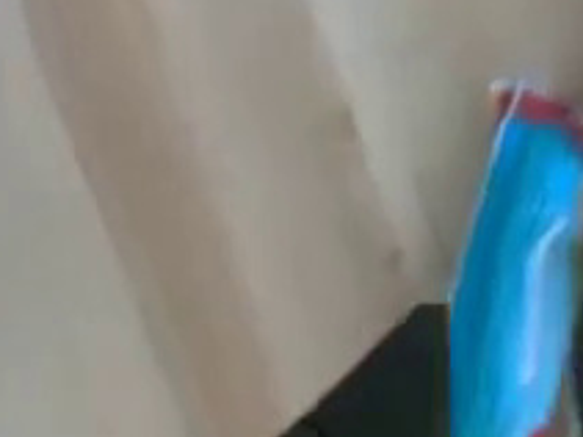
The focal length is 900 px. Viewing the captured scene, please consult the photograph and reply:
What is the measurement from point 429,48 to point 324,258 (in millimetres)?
66

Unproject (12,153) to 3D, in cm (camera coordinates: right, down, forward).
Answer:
(-7.6, -1.8, 26.7)

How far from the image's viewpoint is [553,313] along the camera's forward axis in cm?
21.8

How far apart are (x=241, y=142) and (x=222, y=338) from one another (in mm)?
54

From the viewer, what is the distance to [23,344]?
260 millimetres

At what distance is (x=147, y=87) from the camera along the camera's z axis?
0.263 m

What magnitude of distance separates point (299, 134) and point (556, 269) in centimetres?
8.1

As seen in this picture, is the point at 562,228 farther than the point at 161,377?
No

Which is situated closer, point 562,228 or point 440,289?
point 562,228

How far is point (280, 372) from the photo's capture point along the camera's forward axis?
9.74 inches

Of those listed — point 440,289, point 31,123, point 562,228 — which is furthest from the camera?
point 31,123

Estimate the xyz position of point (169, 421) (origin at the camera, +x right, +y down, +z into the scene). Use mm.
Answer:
(-31, 54, 251)

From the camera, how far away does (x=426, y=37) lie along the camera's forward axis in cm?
25.2

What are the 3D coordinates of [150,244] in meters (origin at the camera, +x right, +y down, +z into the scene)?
(-0.037, 0.007, 0.257)

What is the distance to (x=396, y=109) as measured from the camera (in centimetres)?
25.1

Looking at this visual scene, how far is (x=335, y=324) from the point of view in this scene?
24.7cm

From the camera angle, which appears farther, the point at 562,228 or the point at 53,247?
the point at 53,247

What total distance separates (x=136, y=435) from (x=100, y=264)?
0.047 meters

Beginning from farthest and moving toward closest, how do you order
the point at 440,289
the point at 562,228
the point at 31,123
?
the point at 31,123
the point at 440,289
the point at 562,228

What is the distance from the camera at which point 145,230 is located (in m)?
0.258

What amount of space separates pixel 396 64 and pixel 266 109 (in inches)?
1.51

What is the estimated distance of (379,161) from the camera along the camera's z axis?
0.820 feet

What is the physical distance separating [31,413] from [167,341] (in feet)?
0.132
